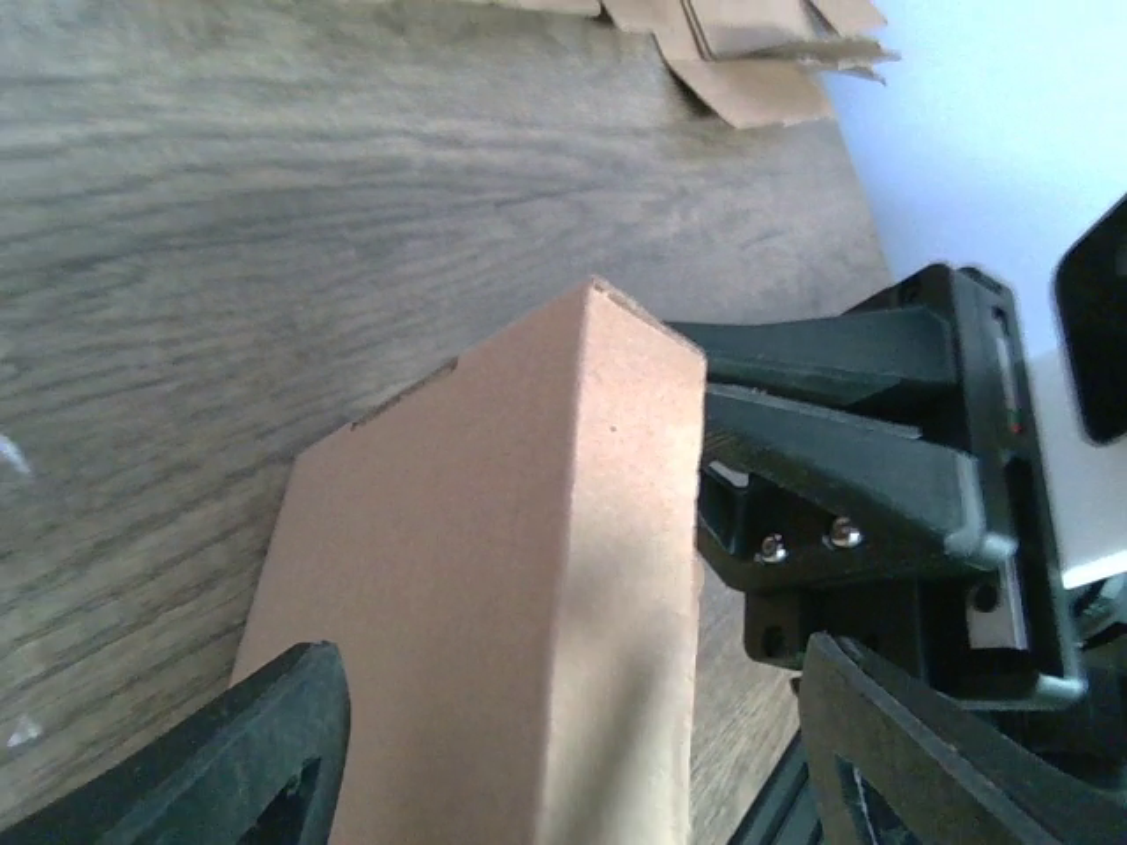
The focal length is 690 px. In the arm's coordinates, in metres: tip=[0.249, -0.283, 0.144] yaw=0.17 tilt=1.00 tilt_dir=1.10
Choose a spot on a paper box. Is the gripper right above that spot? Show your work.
Paper box: pixel (483, 537)
Where the gripper would land: (574, 679)
Error right in the image ≈ -0.003 m
Error up in the image ≈ 0.022 m
Image right, in the arm's axes = (cos(yaw), sin(yaw)) = (cos(0.17), sin(0.17)) = (0.986, 0.169)
Image up, in the arm's axes = (-sin(yaw), cos(yaw)) = (-0.169, 0.986)
Move = error right * image right + error up * image up = -0.003 * (0.986, 0.169) + 0.022 * (-0.169, 0.986) = (-0.007, 0.021) m
Target = tip + move = (0.249, -0.283) + (-0.007, 0.021) = (0.242, -0.262) m
Length of the move = sqrt((-0.007)^2 + 0.021^2) = 0.022 m
Lined up (within 0.02 m)? 0.022 >= 0.02, so no
